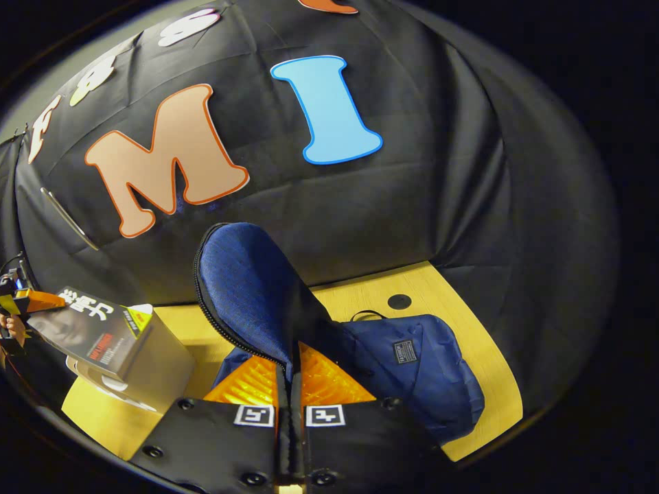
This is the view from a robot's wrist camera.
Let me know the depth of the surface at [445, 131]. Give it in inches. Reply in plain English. Relative to the camera, the surface at [445, 131] sits at a depth of 15.7 inches.
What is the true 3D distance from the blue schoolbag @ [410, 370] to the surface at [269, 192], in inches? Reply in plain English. The blue schoolbag @ [410, 370] and the surface at [269, 192] sit about 17.1 inches from each other.
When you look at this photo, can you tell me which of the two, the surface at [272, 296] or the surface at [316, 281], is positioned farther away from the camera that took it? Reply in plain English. For the surface at [272, 296] versus the surface at [316, 281], the deeper object is the surface at [316, 281].
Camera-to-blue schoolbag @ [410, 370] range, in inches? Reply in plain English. Measured from the camera, the blue schoolbag @ [410, 370] is 10.4 inches away.
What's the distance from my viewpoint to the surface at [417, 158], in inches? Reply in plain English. The range from the camera to the surface at [417, 158] is 16.7 inches.
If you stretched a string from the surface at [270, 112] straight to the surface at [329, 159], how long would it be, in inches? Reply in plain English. Taking depth into account, the surface at [270, 112] and the surface at [329, 159] are 6.2 inches apart.
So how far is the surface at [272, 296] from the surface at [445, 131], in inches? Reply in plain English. The surface at [445, 131] lies at a distance from the surface at [272, 296] of about 21.4 inches.
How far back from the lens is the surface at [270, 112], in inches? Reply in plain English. In this image, the depth of the surface at [270, 112] is roughly 12.7 inches.
